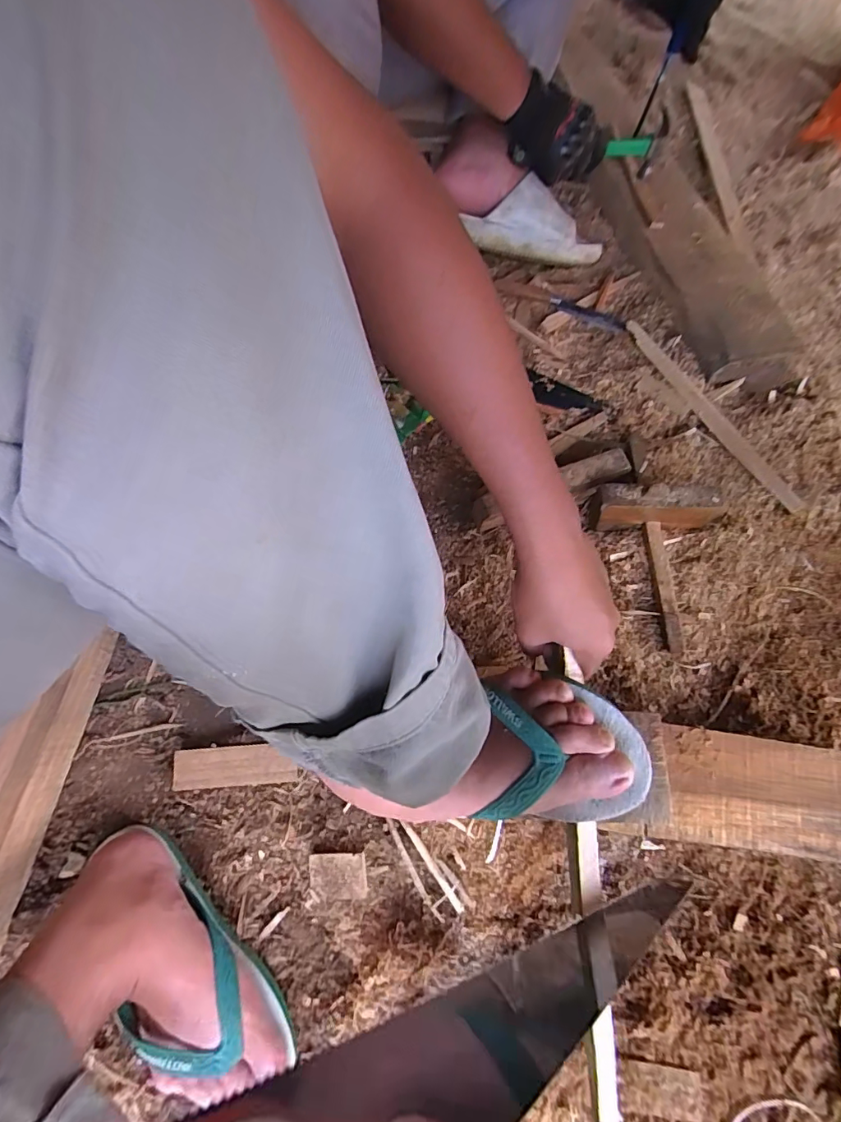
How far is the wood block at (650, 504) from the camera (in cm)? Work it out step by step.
Endpoints: (589, 507), (727, 507)
Real span: about 15.7 cm
Span in the image = 727 - 589 = 138 px
Focal length: about 480 px
Distance = focal length * real span / span in the image = 480 * 15.7 / 138 = 54.6 cm
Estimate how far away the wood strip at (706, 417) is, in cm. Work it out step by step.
Endpoints: (626, 323), (800, 515)
Real span: about 34.0 cm
Span in the image = sqrt((800 - 626)^2 + (515 - 323)^2) = 259 px
Distance = focal length * real span / span in the image = 480 * 34.0 / 259 = 63.0 cm
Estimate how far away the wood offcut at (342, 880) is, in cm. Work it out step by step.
Endpoints: (309, 877), (367, 877)
Real span: about 5.5 cm
Span in the image = 367 - 309 = 58 px
Distance = focal length * real span / span in the image = 480 * 5.5 / 58 = 45.5 cm
